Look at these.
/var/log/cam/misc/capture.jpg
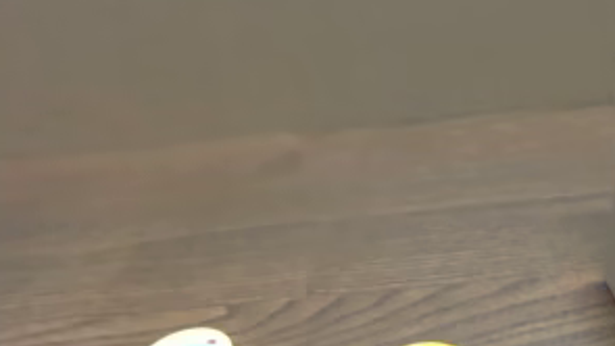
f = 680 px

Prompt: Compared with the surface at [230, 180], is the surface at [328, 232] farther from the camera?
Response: no

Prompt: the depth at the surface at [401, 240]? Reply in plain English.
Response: The camera depth at the surface at [401, 240] is 44.4 cm.

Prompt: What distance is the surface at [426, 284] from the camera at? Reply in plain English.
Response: The surface at [426, 284] appears at a camera distance of 39.8 cm.

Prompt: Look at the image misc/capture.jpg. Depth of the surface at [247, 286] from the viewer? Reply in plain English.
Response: From the lens, the surface at [247, 286] is about 42.5 cm away.

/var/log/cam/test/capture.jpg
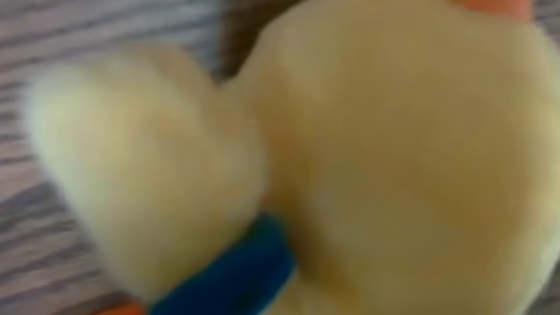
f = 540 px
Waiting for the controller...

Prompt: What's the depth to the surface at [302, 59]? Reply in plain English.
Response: From the viewpoint of this photo, the surface at [302, 59] is 10.5 cm away.

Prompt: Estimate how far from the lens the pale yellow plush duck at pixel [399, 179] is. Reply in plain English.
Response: From the viewpoint of this photo, the pale yellow plush duck at pixel [399, 179] is 9.5 cm away.

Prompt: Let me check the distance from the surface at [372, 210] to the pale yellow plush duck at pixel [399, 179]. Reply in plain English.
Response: The distance of the surface at [372, 210] from the pale yellow plush duck at pixel [399, 179] is about 0.7 cm.

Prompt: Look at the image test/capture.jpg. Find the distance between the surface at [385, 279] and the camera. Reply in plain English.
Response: The depth of the surface at [385, 279] is 9.2 cm.

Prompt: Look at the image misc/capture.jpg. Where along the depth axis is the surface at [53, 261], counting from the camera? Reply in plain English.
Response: From the look of it, the surface at [53, 261] is 48.5 cm from the camera.

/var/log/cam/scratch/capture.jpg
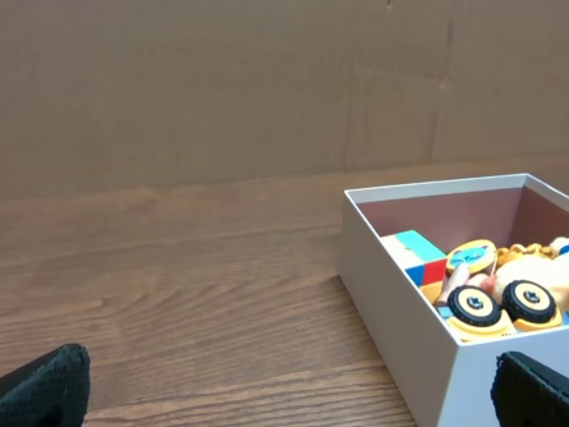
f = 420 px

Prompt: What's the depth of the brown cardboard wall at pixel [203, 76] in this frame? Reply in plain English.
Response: The range from the camera to the brown cardboard wall at pixel [203, 76] is 54.9 cm.

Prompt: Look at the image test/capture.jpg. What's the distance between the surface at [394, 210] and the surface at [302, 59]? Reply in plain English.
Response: The vector from the surface at [394, 210] to the surface at [302, 59] has a length of 3.4 cm.

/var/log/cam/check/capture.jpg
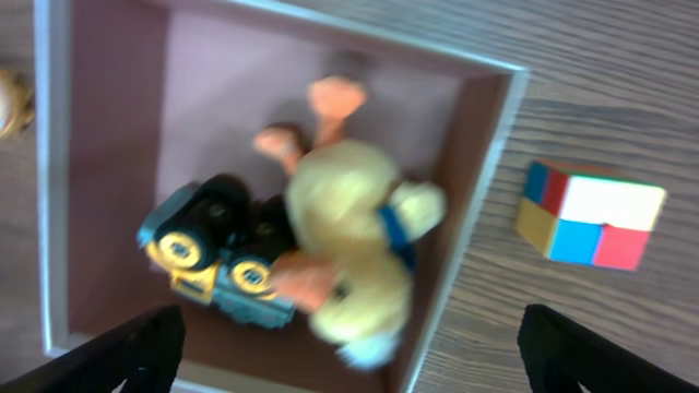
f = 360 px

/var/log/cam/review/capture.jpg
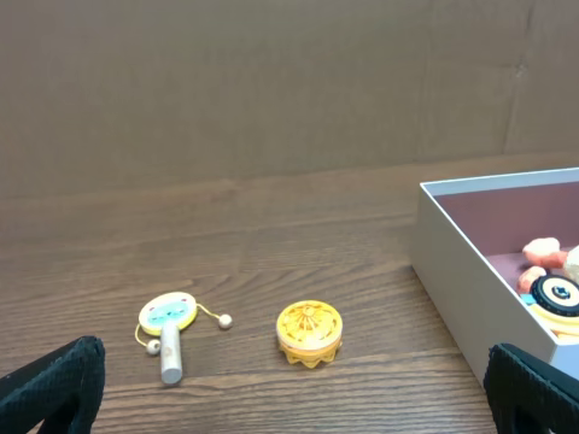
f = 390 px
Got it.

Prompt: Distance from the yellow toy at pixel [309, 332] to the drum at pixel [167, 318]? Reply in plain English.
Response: The actual distance between the drum at pixel [167, 318] and the yellow toy at pixel [309, 332] is close to 12.7 cm.

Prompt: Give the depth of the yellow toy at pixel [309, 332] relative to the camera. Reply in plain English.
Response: The camera depth at the yellow toy at pixel [309, 332] is 29.8 cm.

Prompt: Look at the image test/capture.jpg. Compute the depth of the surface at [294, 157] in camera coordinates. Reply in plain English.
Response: The surface at [294, 157] lies at roughly 10.2 cm from the camera.

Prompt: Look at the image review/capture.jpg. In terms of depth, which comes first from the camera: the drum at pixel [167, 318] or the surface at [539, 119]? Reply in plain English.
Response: The nearer to the camera, of the drum at pixel [167, 318] and the surface at [539, 119], is the drum at pixel [167, 318].

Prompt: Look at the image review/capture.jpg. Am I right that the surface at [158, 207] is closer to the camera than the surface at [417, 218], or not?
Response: no

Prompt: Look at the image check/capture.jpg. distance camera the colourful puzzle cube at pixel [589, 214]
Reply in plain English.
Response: The z-distance from the camera to the colourful puzzle cube at pixel [589, 214] is 19.0 cm.

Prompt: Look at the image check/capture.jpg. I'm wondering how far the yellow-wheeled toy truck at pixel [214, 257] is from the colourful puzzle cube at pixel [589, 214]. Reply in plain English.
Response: The actual distance between the colourful puzzle cube at pixel [589, 214] and the yellow-wheeled toy truck at pixel [214, 257] is close to 20.7 cm.

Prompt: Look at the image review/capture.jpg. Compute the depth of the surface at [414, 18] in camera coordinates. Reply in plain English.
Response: From the lens, the surface at [414, 18] is about 52.3 cm away.

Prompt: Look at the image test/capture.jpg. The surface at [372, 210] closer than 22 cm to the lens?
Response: yes

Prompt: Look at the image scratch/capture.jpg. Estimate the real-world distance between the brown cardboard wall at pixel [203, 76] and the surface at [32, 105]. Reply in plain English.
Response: The distance of the brown cardboard wall at pixel [203, 76] from the surface at [32, 105] is about 21.7 cm.

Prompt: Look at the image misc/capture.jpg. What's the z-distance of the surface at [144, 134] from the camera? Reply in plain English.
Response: Seen from the camera, the surface at [144, 134] lies at a depth of 64.1 cm.

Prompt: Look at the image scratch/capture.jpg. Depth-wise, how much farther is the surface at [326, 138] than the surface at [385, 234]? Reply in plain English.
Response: The depth gap between the surface at [385, 234] and the farther surface at [326, 138] is 22.5 cm.

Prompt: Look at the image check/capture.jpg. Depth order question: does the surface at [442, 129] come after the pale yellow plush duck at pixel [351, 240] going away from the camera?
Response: yes

